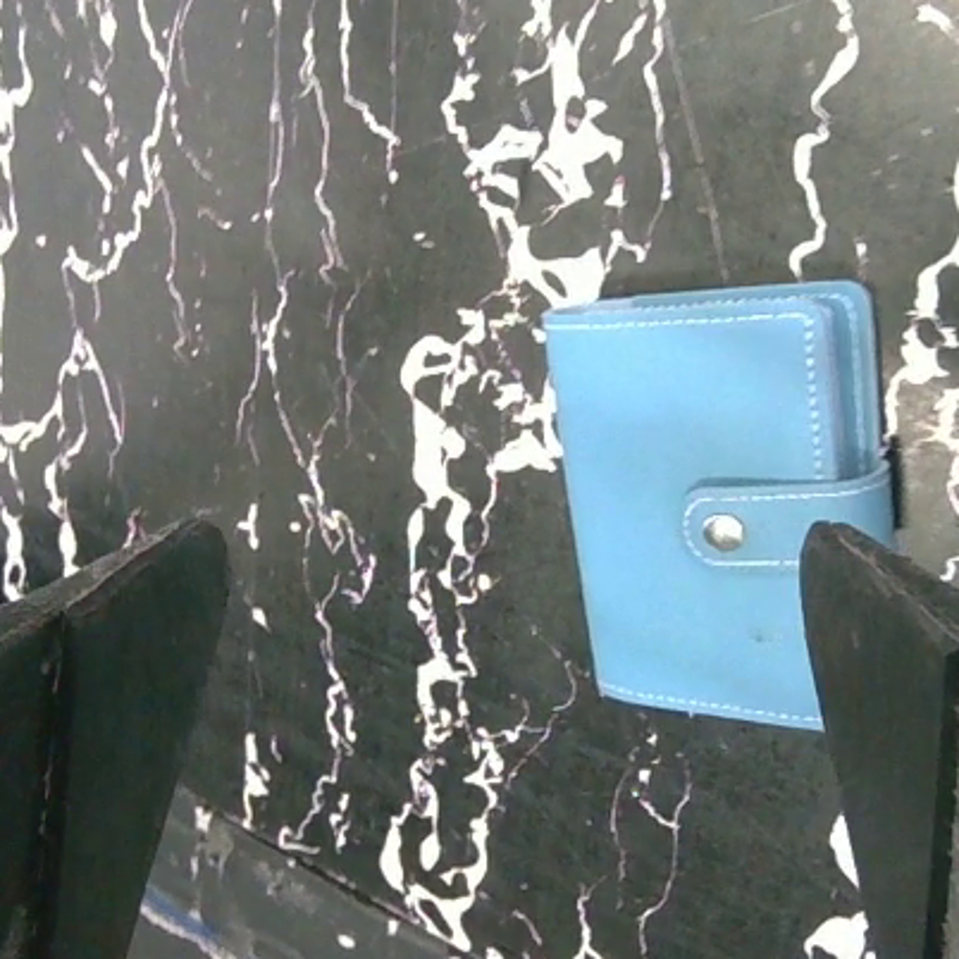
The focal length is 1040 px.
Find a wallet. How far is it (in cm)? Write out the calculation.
Location: (716, 385)
Endpoints: (704, 291), (755, 722)
Size in the image = √((755 − 704)² + (722 − 291)²) = 434 px
Actual size ≈ 10.7 cm
Depth = focal length × actual size / size in the image = 1040 × 10.7 / 434 = 25.6 cm
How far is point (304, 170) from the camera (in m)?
0.299
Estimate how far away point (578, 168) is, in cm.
25.9
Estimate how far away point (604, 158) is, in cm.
25.6
